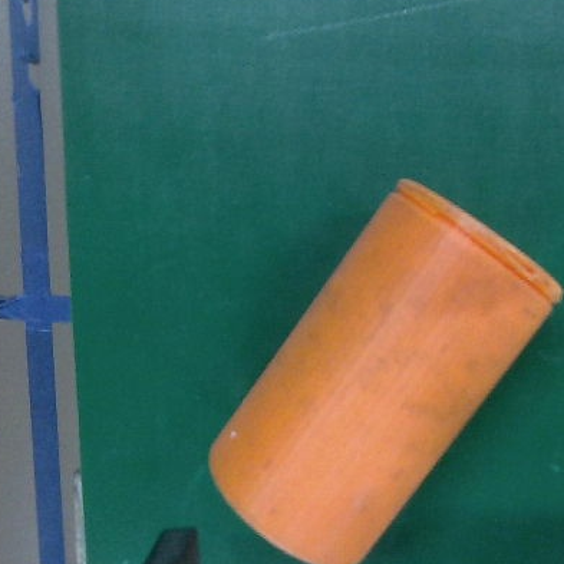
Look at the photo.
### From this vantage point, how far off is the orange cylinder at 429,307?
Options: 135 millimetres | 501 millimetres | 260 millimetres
135 millimetres

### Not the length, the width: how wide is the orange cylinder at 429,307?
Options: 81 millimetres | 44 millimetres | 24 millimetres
44 millimetres

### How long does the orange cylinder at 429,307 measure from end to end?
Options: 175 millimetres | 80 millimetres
80 millimetres

